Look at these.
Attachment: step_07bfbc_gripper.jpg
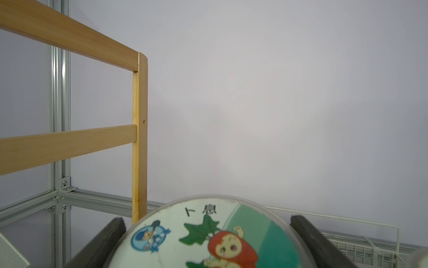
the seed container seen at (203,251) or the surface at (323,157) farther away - the surface at (323,157)
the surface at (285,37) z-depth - 35.5 centimeters
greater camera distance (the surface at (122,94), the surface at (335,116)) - the surface at (122,94)
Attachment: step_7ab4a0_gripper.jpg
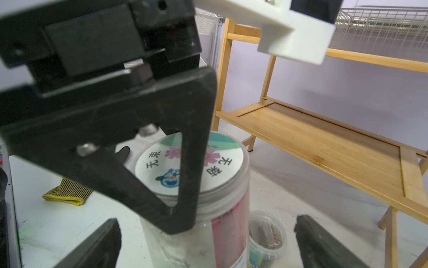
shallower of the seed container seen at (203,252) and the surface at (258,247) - the seed container seen at (203,252)
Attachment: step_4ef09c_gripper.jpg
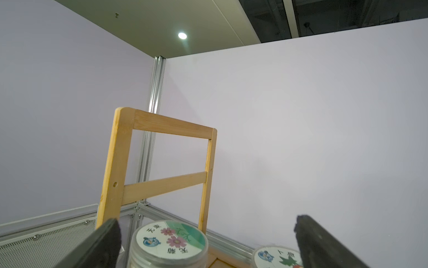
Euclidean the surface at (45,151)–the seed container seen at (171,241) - 45.0 centimeters
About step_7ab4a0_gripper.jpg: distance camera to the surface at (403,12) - 45.0 centimeters
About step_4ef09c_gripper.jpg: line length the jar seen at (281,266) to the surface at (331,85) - 41.0 centimeters
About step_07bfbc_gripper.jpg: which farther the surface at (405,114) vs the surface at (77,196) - the surface at (77,196)
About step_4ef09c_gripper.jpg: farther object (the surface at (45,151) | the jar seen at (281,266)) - the surface at (45,151)
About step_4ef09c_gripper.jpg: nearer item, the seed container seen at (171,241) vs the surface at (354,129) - the seed container seen at (171,241)
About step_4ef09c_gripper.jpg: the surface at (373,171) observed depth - 41.6 centimeters
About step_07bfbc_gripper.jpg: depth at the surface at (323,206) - 37.5 centimeters
